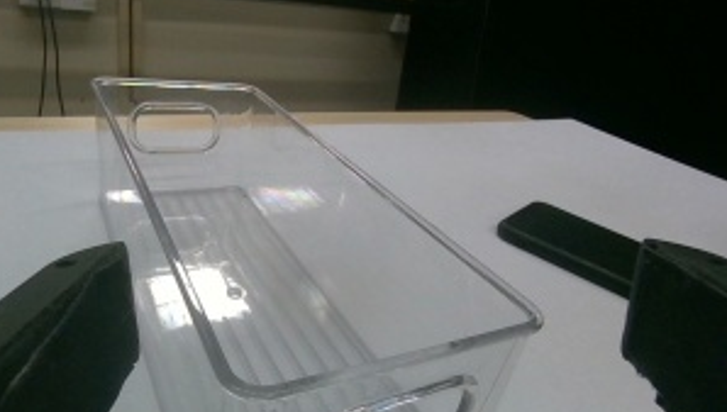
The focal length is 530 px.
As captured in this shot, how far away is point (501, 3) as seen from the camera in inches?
61.62

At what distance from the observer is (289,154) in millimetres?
299

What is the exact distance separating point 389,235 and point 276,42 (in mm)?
1616

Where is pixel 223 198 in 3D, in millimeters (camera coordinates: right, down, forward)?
(-95, -5, 351)

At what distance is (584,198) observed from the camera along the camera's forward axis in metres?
0.49

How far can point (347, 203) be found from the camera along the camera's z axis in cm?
25.0

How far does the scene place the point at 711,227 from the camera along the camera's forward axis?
478mm

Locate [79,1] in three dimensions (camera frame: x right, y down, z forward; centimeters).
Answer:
(-72.6, -52.4, 131.3)

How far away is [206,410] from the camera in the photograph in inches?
5.06

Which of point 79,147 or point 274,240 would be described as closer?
point 274,240

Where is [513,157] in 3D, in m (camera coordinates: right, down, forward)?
(0.153, -0.050, 0.558)

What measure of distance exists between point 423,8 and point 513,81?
1.077 feet

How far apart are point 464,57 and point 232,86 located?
1.39 m

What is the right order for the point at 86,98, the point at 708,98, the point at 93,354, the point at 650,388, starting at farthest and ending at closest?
1. the point at 86,98
2. the point at 708,98
3. the point at 650,388
4. the point at 93,354

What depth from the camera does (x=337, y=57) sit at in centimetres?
187.7

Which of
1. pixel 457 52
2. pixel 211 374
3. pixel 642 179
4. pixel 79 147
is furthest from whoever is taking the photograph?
pixel 457 52

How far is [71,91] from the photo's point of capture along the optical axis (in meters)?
1.41

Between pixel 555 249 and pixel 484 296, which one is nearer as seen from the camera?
pixel 484 296

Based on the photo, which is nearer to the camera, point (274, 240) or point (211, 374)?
point (211, 374)

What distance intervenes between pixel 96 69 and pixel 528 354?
4.876 ft

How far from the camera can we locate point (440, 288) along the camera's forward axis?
19.8 centimetres

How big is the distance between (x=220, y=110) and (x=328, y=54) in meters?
1.58

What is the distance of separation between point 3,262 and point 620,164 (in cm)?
59.0
